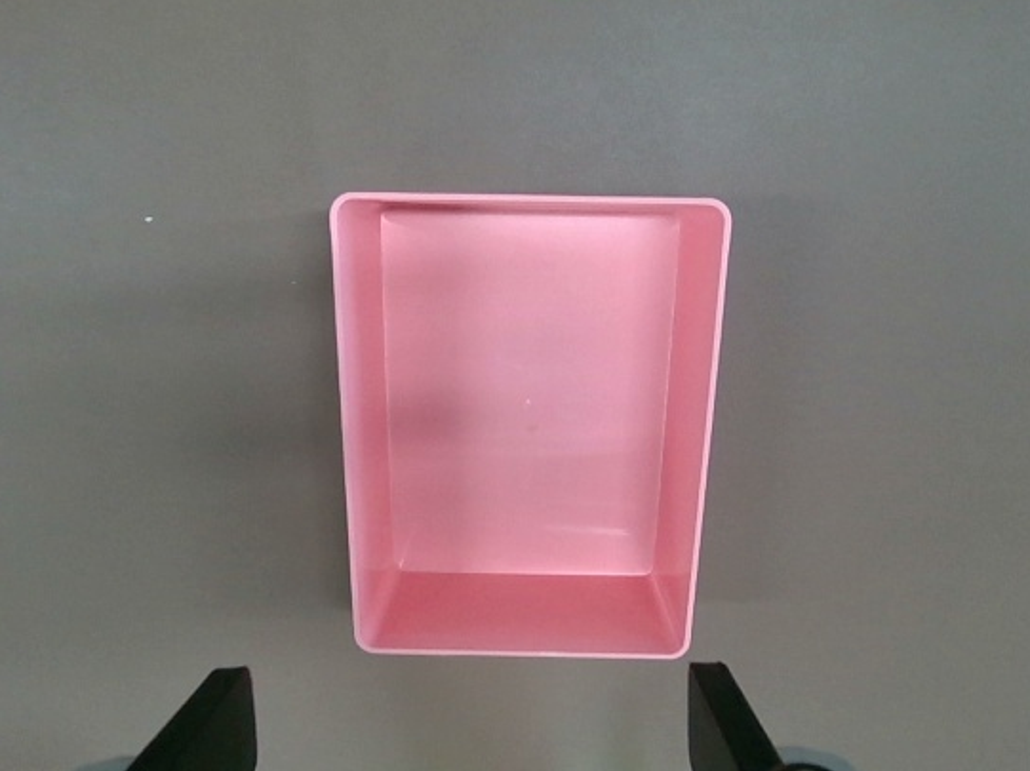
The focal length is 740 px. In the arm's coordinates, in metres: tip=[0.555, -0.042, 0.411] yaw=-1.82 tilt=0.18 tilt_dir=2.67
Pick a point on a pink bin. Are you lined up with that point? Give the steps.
Pink bin: pixel (530, 337)
Spot straight below the gripper: (521, 331)
Gap right in the picture ≈ 0.007 m
Gap up in the picture ≈ -0.006 m
Picture right, in the arm's axes = (cos(yaw), sin(yaw)) = (cos(-1.82), sin(-1.82)) = (-0.247, -0.969)
Picture up, in the arm's axes = (-sin(yaw), cos(yaw)) = (0.969, -0.247)
Move = gap right × picture right + gap up × picture up = 0.007 × (-0.247, -0.969) + (-0.006) × (0.969, -0.247) = (-0.008, -0.005) m
New position = tip + move = (0.555, -0.042) + (-0.008, -0.005) = (0.547, -0.047) m
Distance to move = √((-0.008)² + (-0.005)²) = 0.009 m
Lined up (within 0.02 m)? 0.009 < 0.02, so yes
